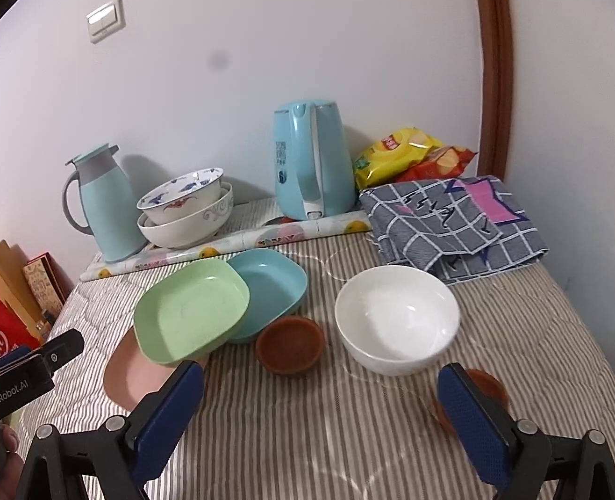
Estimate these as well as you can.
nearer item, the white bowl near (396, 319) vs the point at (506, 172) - the white bowl near (396, 319)
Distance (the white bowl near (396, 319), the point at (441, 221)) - 187 mm
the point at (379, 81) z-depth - 509 mm
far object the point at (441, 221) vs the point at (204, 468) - the point at (441, 221)
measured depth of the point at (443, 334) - 247 mm
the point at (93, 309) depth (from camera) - 418 mm
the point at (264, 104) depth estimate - 526 mm
